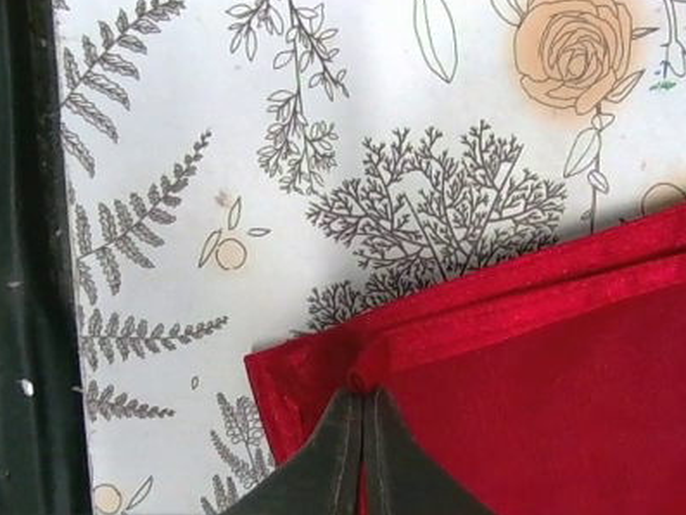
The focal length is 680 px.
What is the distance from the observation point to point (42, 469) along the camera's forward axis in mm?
174

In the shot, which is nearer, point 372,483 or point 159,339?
point 372,483

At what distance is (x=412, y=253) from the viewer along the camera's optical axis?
0.160 m

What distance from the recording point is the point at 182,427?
0.556 feet

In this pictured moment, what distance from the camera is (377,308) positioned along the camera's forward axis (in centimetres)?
16.0

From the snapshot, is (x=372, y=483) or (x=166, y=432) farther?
(x=166, y=432)

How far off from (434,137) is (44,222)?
9.4 cm

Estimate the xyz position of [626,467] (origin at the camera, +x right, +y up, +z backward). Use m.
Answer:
(0.071, -0.052, -0.162)

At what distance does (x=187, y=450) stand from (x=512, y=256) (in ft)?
0.308

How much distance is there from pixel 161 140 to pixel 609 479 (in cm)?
13.5

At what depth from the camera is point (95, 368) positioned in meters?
0.168

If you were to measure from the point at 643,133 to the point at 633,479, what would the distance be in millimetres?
84

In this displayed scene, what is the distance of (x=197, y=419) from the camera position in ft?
0.554

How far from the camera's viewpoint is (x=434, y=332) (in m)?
0.156

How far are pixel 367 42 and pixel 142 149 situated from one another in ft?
0.184

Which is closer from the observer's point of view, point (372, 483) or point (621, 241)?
point (372, 483)

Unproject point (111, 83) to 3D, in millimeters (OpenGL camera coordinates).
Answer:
(-52, 39, -158)

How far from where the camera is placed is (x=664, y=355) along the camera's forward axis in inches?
6.20

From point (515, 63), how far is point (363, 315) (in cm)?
6.6

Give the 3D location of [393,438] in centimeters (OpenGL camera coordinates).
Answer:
(0.8, -2.9, -10.8)

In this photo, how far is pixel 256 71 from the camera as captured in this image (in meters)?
0.155
